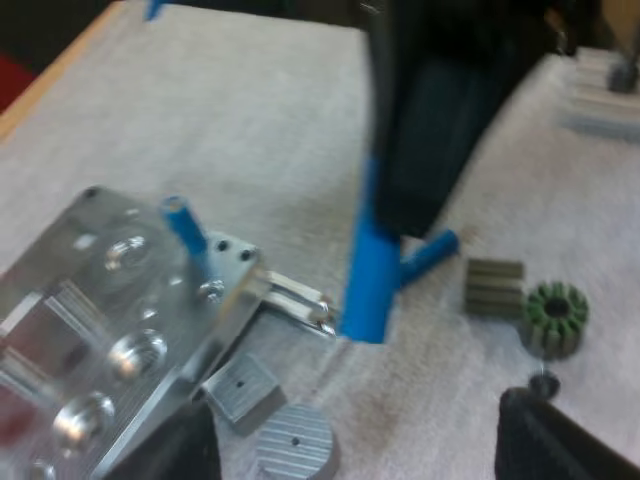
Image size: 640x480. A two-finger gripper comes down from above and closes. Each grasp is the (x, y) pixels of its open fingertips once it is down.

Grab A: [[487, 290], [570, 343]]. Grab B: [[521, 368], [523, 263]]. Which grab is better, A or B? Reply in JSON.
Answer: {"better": "B", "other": "too_narrow"}

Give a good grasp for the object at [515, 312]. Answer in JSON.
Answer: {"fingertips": [[486, 346], [544, 266]]}

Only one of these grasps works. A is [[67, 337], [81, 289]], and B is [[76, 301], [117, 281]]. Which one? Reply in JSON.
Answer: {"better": "A", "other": "finger_hits_object"}

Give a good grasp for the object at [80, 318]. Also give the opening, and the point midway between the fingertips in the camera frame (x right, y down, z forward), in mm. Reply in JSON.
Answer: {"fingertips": [[39, 340], [115, 285]], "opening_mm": 61, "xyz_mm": [-177, 43, 427]}

